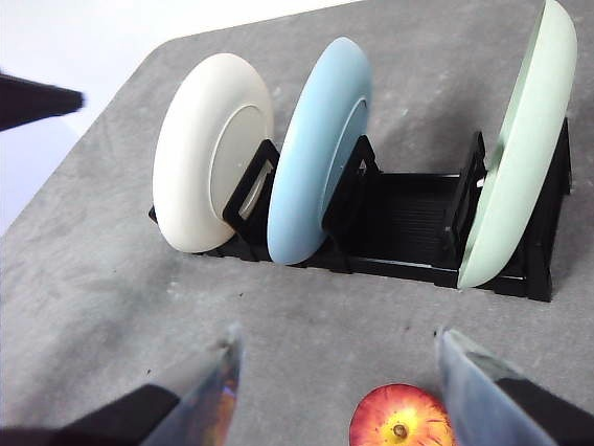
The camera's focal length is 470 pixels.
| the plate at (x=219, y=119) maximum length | 18.7 cm. |
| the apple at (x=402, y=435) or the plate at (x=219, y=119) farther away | The plate. |
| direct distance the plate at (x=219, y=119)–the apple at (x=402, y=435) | 29.7 cm. |
